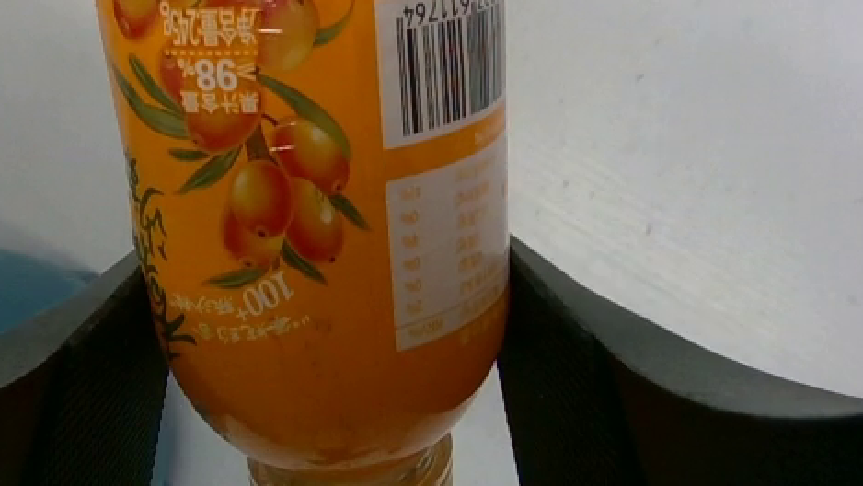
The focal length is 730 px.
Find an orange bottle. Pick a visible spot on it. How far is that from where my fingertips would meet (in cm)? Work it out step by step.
Where the fingertips would meet: at (335, 231), depth ≈ 14.9 cm
Orange bottle: at (310, 76), depth ≈ 8.6 cm
Forward = object depth - fingertip depth = 8.6 - 14.9 = -6.3 cm
Right of the fingertips ≈ -0.2 cm
Down from the fingertips ≈ -2.6 cm
Distance = sqrt(forward^2 + right^2 + down^2) = sqrt((-6.3)^2 + (-0.2)^2 + (-2.6)^2) = 6.8 cm
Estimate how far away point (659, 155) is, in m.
0.358
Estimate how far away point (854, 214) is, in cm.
33.6
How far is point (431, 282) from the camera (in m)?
0.098
